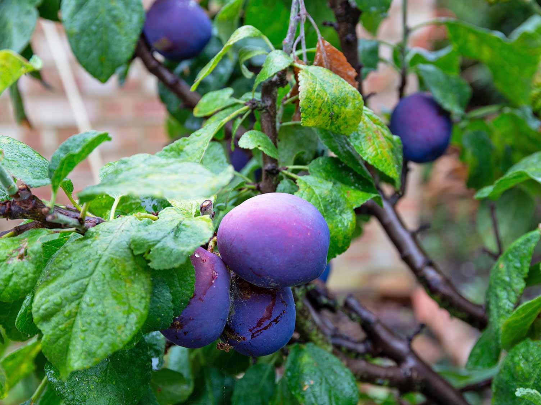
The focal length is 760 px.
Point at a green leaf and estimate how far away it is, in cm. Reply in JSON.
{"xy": [92, 296], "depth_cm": 30.5}
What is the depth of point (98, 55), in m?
0.511
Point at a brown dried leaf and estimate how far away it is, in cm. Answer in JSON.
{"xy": [335, 62], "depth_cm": 40.1}
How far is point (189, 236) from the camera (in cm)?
31.3
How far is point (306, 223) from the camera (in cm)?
33.2
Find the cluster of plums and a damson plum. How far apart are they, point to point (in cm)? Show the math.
Cluster of plums: at (254, 275), depth ≈ 33.0 cm
Damson plum: at (274, 240), depth ≈ 32.8 cm
Difference in the image plane ≈ 1.8 cm
Depth difference = 33.0 - 32.8 = 0.2 cm
Straight-line distance = √(difference in the image plane² + depth difference²) = √(1.8² + 0.2²) = 1.8 cm
